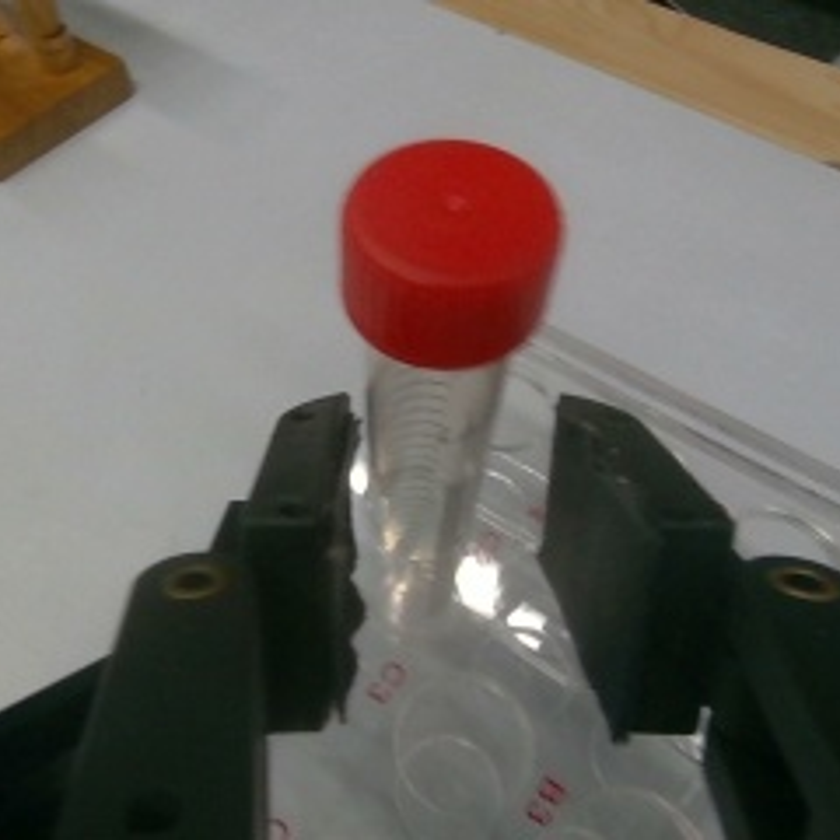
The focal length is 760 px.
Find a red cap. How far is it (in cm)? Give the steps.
Location: (453, 225)
Edge pixels: (344, 253), (554, 253)
Size in pixels = 554 - 344 = 210 px
Actual size: about 1.9 cm
Distance from the camera = focal length * actual size / size in pixels = 760 * 1.9 / 210 = 6.9 cm
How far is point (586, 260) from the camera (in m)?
0.242
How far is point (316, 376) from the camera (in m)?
0.220
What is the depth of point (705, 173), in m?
0.264
